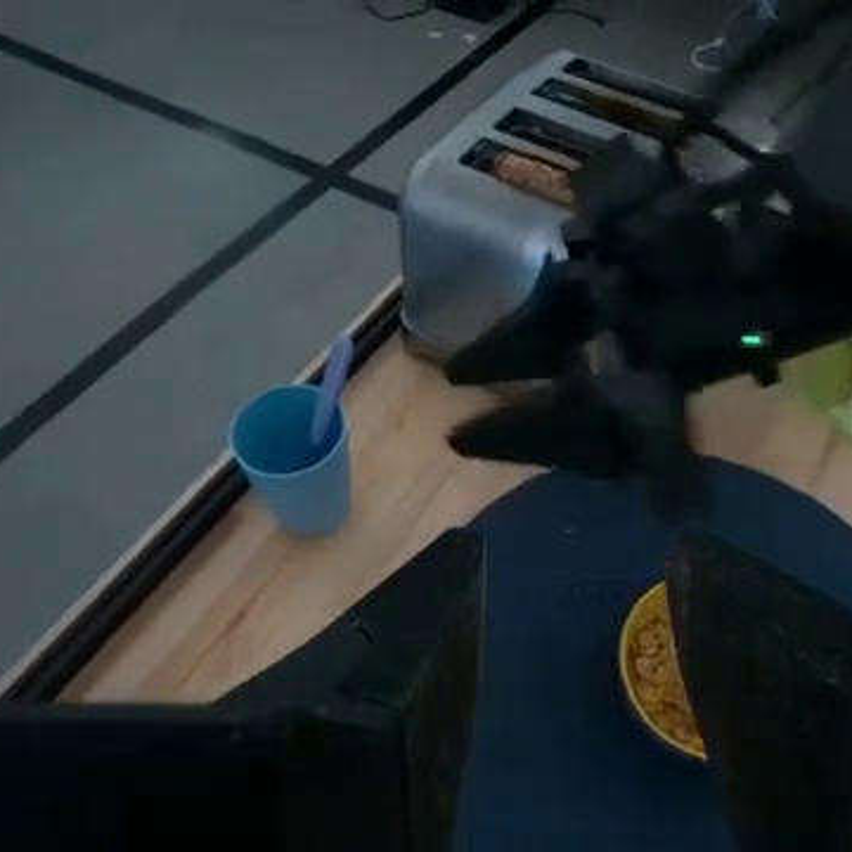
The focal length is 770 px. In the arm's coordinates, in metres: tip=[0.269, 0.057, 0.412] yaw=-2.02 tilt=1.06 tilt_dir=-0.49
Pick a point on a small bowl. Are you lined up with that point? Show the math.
Small bowl: at (625, 637)
Going straight down, the gripper lands: below the image
Error right in the image ≈ 0.081 m
Error up in the image ≈ 0.164 m
Image right, in the arm's axes = (cos(yaw), sin(yaw)) = (cos(-2.02), sin(-2.02)) = (-0.434, -0.901)
Image up, in the arm's axes = (-sin(yaw), cos(yaw)) = (0.901, -0.434)
Move = error right * image right + error up * image up = 0.081 * (-0.434, -0.901) + 0.164 * (0.901, -0.434) = (0.113, -0.144) m
Target = tip + move = (0.269, 0.057) + (0.113, -0.144) = (0.382, -0.087) m
Distance to move = sqrt(0.113^2 + (-0.144)^2) = 0.183 m
Lined up (within 0.02 m)? 0.183 >= 0.02, so no
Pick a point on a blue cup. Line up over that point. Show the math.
Blue cup: at (315, 472)
Going straight down, the gripper lands: below the image
Error right in the image ≈ -0.126 m
Error up in the image ≈ 0.255 m
Image right, in the arm's axes = (cos(yaw), sin(yaw)) = (cos(-2.02), sin(-2.02)) = (-0.434, -0.901)
Image up, in the arm's axes = (-sin(yaw), cos(yaw)) = (0.901, -0.434)
Move = error right * image right + error up * image up = -0.126 * (-0.434, -0.901) + 0.255 * (0.901, -0.434) = (0.284, 0.003) m
Target = tip + move = (0.269, 0.057) + (0.284, 0.003) = (0.553, 0.060) m
Distance to move = sqrt(0.284^2 + 0.003^2) = 0.284 m
Already lined up (within 0.02 m)? 0.284 >= 0.02, so no
